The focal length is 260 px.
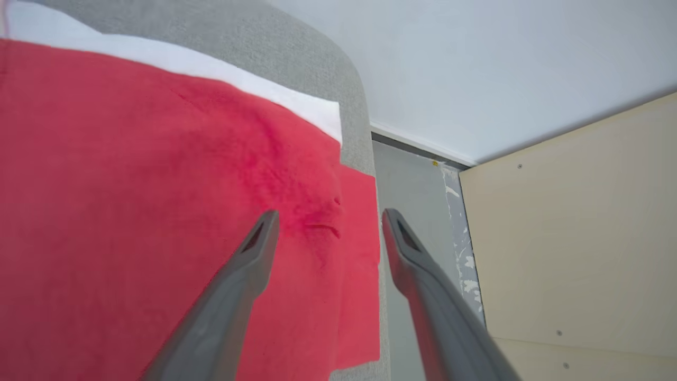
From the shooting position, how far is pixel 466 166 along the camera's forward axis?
36.78 inches

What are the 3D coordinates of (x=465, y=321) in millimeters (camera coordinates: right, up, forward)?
(32, -28, 65)

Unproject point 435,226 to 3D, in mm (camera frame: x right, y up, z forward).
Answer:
(302, -50, 803)

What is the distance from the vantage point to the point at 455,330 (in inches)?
2.47

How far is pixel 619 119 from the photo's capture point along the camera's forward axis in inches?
23.82

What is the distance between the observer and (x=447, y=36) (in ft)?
1.500

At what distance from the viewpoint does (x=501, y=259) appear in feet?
2.646

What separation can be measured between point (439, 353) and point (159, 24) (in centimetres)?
24.6

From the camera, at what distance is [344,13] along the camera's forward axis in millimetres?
412

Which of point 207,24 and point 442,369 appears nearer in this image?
point 442,369

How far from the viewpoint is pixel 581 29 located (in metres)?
0.435

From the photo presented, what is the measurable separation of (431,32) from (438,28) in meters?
0.012

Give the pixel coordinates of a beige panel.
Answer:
[576,227]

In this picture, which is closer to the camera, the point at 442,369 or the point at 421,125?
the point at 442,369

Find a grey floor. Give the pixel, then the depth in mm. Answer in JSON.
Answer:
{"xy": [418, 185], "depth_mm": 806}

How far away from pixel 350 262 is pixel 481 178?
864 millimetres

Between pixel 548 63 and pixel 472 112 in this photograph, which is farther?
pixel 472 112

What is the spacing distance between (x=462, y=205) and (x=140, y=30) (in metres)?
0.950

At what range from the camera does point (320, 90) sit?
25.3cm

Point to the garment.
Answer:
(159, 211)
